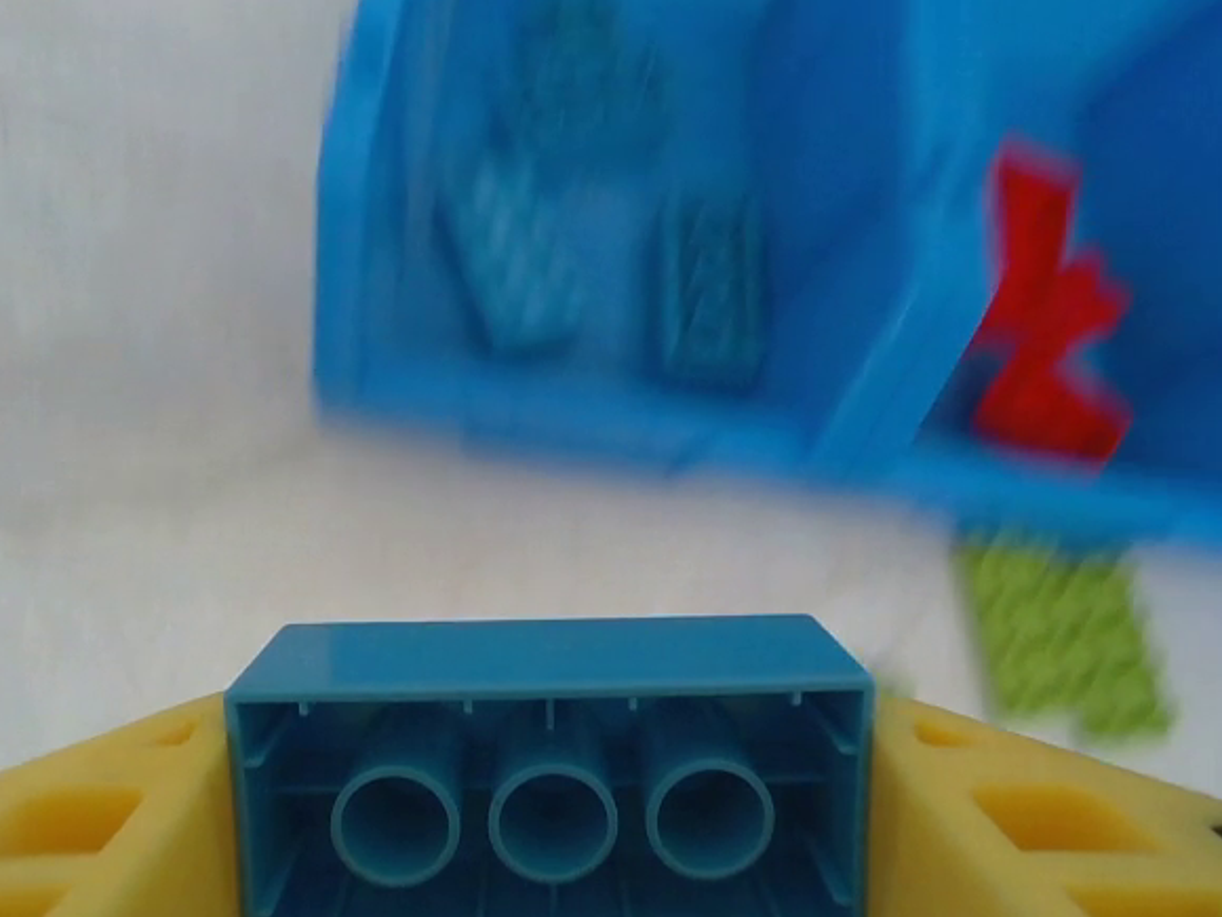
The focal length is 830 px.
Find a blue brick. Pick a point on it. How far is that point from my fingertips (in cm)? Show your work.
Where the fingertips would meet: at (555, 743), depth ≈ 9.3 cm
Blue brick: at (660, 774), depth ≈ 7.8 cm
Forward = object depth - fingertip depth = 7.8 - 9.3 = -1.5 cm
Right of the fingertips ≈ 1.0 cm
Down from the fingertips ≈ -0.3 cm
Total distance = sqrt(forward^2 + right^2 + down^2) = sqrt((-1.5)^2 + 1.0^2 + (-0.3)^2) = 1.8 cm
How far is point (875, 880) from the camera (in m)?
0.08
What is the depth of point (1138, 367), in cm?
31.1
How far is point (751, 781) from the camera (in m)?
0.08
